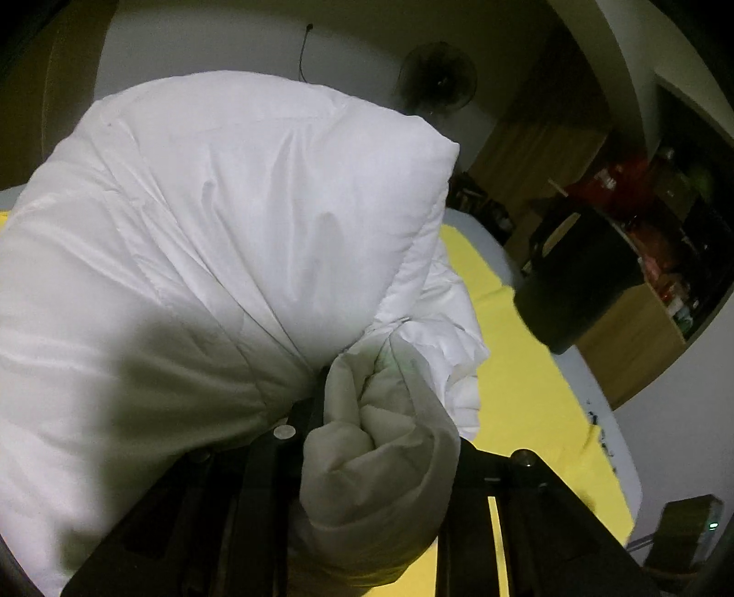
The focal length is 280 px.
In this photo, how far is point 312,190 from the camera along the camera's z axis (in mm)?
118

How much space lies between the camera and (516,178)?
1.83 meters

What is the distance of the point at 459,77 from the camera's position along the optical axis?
1.18 meters

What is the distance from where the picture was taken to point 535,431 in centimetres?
25.3

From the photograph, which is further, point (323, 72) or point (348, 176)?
point (323, 72)

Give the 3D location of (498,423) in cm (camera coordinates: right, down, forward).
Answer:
(13.7, 11.3, 24.1)

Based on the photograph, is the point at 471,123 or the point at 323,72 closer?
the point at 323,72

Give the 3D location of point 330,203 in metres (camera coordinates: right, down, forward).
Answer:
(-0.013, -0.047, 0.119)

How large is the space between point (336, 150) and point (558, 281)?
513mm

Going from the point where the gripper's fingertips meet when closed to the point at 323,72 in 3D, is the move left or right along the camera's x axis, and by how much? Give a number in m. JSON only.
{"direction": "left", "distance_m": 0.222}

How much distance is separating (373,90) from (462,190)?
3.067ft

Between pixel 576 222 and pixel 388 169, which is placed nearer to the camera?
pixel 388 169

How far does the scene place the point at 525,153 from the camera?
1.72 metres

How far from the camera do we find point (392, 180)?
12.0 centimetres

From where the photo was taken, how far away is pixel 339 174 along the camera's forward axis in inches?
4.68

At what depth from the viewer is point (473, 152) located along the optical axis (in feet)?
6.80

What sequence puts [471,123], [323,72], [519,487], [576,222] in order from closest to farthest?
[519,487] → [576,222] → [323,72] → [471,123]

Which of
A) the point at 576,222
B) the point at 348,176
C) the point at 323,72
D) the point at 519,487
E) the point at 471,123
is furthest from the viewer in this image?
the point at 471,123

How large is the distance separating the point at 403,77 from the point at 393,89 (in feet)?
0.39

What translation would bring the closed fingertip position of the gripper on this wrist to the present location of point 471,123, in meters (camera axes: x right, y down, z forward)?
(0.897, -1.547, 1.672)

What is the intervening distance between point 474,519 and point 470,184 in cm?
220.6

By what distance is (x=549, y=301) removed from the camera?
1.504 feet

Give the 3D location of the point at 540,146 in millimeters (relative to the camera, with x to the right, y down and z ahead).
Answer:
(1397, -1266, 1594)

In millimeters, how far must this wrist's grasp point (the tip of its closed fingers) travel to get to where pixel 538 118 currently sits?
2561

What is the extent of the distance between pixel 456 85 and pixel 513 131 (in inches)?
35.94

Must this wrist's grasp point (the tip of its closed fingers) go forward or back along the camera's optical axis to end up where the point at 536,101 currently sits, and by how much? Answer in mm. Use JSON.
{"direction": "forward", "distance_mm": 1388}

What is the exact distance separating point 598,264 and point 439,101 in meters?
1.58
